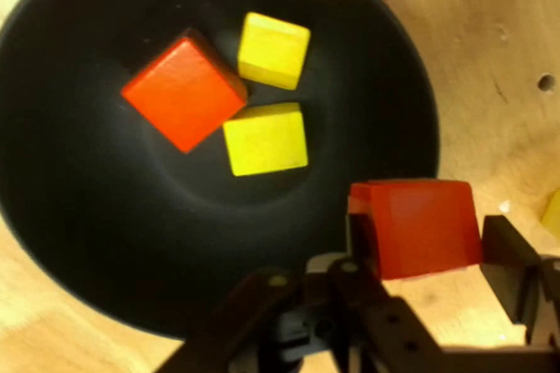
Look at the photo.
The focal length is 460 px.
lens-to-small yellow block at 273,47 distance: 203 millimetres
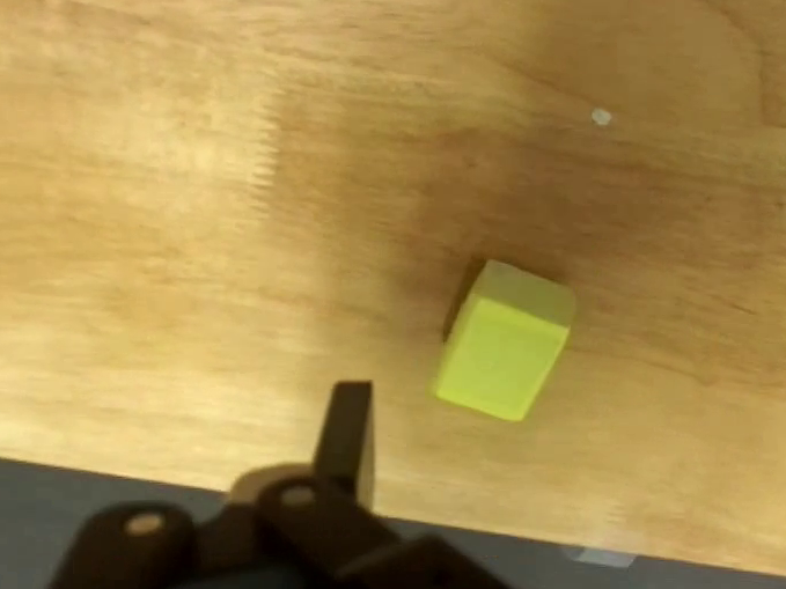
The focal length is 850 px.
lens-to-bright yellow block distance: 230 millimetres
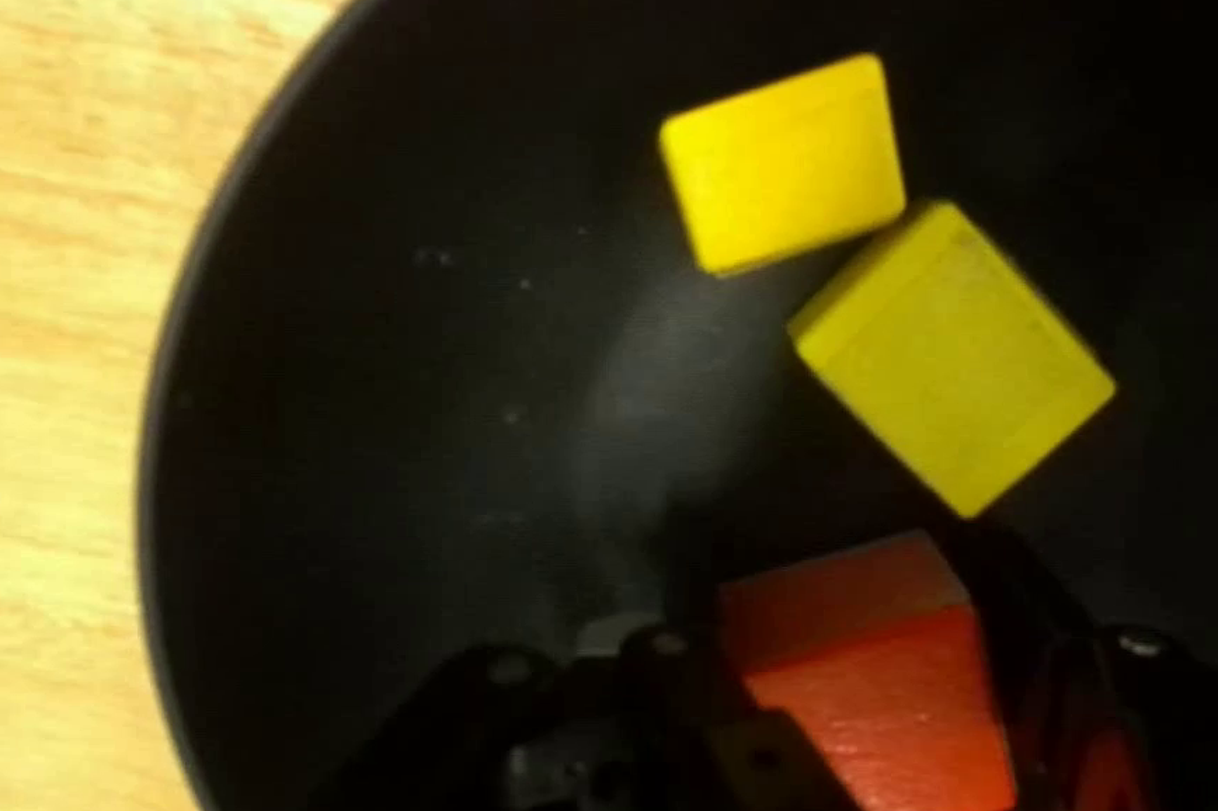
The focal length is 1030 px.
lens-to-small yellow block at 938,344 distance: 137 millimetres
